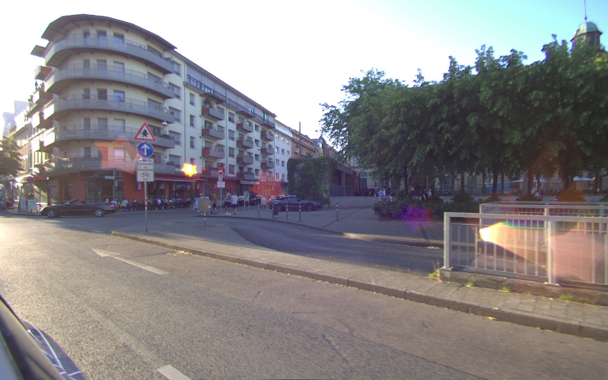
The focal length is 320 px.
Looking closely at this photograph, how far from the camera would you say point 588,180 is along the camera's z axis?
55.2 m

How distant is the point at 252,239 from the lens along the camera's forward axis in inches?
425

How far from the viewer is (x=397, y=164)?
14765 millimetres

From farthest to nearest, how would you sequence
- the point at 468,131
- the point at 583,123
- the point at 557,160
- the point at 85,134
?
1. the point at 85,134
2. the point at 468,131
3. the point at 557,160
4. the point at 583,123

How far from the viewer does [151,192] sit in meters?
42.2

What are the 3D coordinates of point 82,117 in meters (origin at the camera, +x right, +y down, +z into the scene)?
(-21.35, -6.82, 31.08)

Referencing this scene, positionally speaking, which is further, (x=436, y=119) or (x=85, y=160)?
(x=85, y=160)

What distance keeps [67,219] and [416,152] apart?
2185 centimetres

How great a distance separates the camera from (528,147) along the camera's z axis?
13.3 m

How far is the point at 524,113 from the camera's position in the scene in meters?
13.3

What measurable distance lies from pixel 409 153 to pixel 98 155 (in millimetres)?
30231

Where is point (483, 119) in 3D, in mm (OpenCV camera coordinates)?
(7734, -2826, 13300)

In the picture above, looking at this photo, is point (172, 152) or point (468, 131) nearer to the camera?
point (468, 131)

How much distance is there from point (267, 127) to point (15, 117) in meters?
53.1

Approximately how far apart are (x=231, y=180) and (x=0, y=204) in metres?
27.5

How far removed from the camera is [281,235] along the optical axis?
11.8 meters

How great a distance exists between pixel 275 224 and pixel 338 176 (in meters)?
24.1

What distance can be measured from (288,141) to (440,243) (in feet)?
238

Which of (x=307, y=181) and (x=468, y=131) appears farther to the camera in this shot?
(x=307, y=181)

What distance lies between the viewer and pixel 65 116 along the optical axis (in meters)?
31.9

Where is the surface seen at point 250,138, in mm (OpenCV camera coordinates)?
(-8984, -9209, 58847)

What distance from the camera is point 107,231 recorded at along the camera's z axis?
14380mm

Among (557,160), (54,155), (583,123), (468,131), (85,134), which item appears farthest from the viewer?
(54,155)
